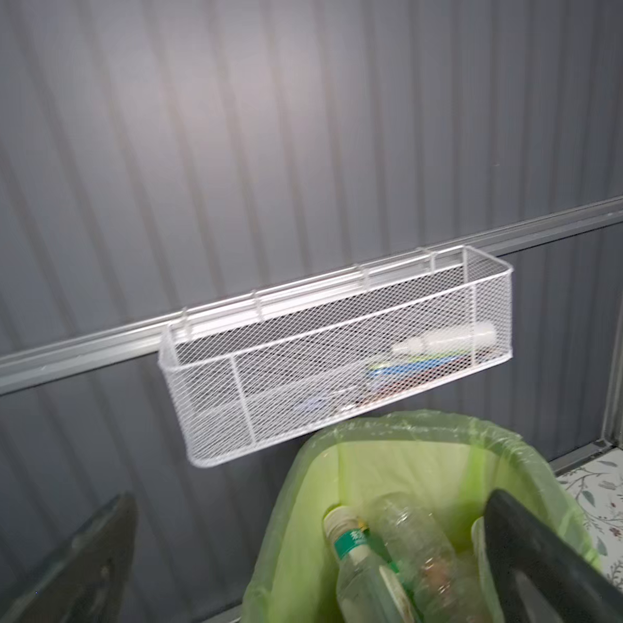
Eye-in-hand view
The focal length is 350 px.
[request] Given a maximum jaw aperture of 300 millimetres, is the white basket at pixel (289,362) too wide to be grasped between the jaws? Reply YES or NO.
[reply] NO
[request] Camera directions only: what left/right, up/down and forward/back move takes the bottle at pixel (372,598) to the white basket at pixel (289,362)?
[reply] left 83 millimetres; up 222 millimetres; back 4 millimetres
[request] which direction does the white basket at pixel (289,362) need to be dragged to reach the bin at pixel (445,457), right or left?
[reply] right
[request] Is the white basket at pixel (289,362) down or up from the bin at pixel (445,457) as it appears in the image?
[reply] up
